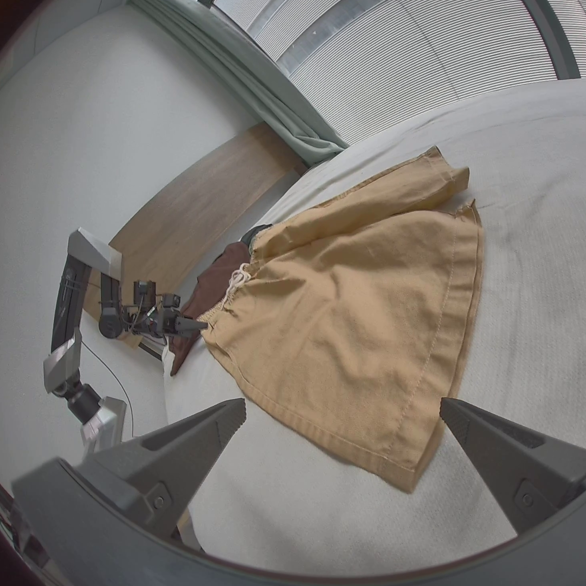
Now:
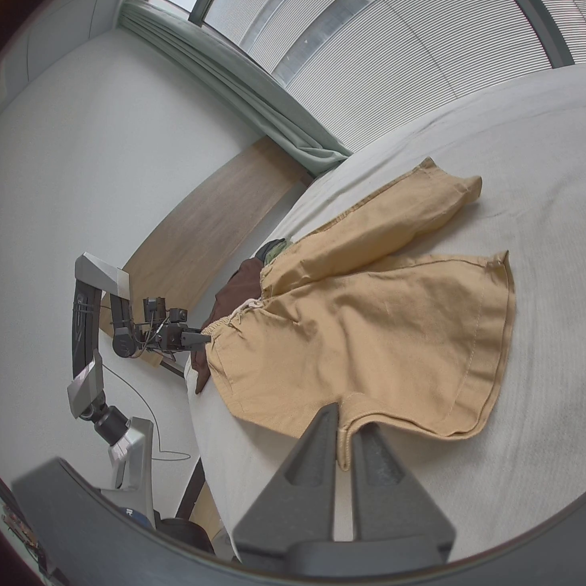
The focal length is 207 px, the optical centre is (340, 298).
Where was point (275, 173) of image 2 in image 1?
[269, 160]
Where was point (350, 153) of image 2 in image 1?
[346, 146]
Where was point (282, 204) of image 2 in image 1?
[272, 192]
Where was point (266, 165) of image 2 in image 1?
[261, 151]
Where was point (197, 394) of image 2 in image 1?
[172, 376]
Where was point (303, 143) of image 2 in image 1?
[301, 132]
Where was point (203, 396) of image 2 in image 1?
[177, 377]
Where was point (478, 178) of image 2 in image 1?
[465, 169]
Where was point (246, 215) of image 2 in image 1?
[236, 200]
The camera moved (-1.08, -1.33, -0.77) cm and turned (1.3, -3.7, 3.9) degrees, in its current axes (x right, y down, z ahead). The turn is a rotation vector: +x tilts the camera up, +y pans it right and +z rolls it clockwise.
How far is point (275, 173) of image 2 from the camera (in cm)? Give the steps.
In image 1: (269, 160)
Lens distortion: too large to triangulate
Depth by eye ≈ 117.1 cm
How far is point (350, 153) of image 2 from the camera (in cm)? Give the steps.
In image 1: (346, 146)
Lens distortion: too large to triangulate
Depth by eye ≈ 112.5 cm
